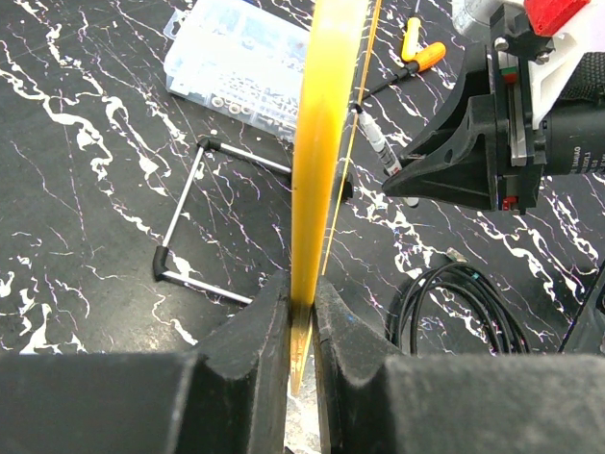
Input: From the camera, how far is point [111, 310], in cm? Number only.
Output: 34.2
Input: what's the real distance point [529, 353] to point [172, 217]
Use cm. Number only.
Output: 41.3
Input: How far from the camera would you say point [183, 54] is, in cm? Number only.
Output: 43.0
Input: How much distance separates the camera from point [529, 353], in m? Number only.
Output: 0.462
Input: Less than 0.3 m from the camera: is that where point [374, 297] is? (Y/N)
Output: N
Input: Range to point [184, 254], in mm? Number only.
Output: 382
